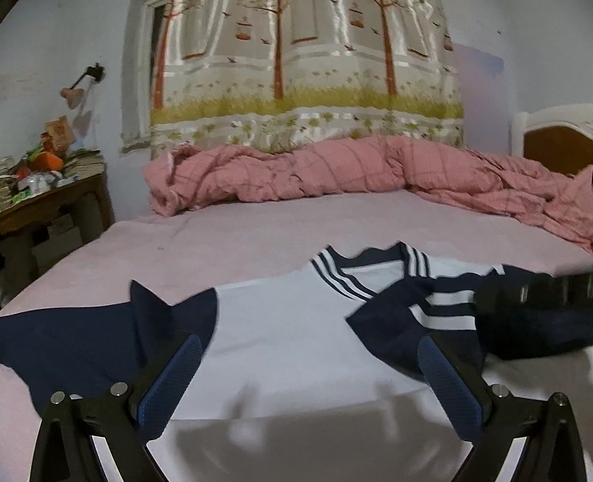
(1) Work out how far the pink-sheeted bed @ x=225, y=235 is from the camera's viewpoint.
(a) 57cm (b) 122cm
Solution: a
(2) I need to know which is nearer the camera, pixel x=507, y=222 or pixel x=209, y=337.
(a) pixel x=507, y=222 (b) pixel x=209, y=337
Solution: b
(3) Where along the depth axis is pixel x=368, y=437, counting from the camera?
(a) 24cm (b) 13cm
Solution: b
